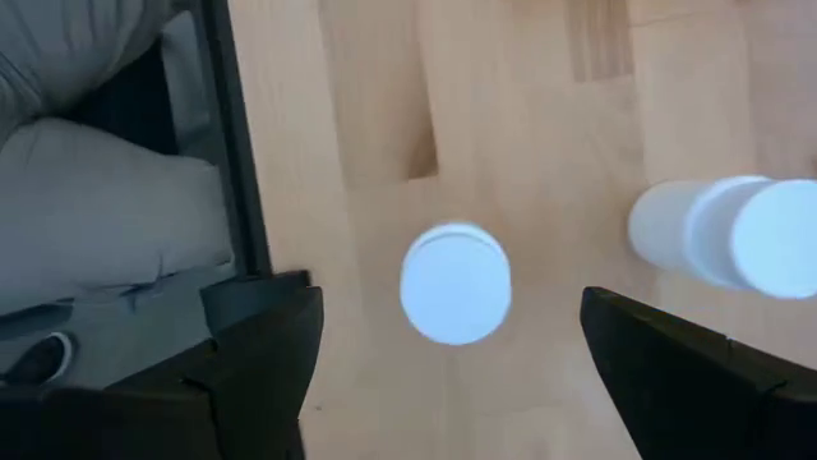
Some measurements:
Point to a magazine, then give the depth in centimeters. Not in this picture.
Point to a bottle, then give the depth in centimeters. (456, 284), 13.0 cm
